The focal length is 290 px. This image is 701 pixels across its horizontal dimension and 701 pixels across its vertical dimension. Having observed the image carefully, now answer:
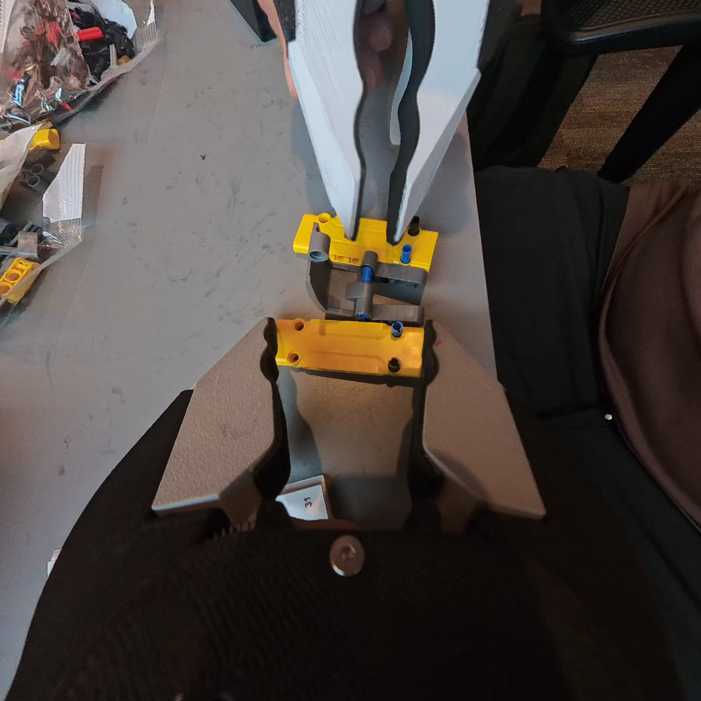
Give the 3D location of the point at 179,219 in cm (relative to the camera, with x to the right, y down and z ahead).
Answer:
(-10.0, -7.6, 17.1)

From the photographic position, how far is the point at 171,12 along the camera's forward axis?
208 mm

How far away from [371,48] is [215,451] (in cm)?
18.9

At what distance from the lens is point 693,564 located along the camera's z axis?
200 millimetres

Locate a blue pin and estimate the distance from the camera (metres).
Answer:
[366,274], 0.138 metres

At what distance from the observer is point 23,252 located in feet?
0.520

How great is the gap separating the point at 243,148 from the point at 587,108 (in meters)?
1.402

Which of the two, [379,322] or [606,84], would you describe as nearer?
[379,322]

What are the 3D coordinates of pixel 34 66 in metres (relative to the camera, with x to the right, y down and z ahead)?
(-0.186, -0.167, 0.173)

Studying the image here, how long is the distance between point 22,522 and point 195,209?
17.7 centimetres

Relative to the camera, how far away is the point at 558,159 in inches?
38.19

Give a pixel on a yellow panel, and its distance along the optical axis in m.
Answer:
[347,348], 0.137 m

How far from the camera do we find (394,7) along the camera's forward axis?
0.136 m

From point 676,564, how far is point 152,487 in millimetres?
323

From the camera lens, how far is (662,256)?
0.682 ft

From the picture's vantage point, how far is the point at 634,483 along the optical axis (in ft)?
0.719

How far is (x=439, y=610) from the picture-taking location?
0.144 ft

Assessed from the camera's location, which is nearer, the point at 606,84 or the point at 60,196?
the point at 60,196

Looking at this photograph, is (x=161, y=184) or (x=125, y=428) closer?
(x=125, y=428)
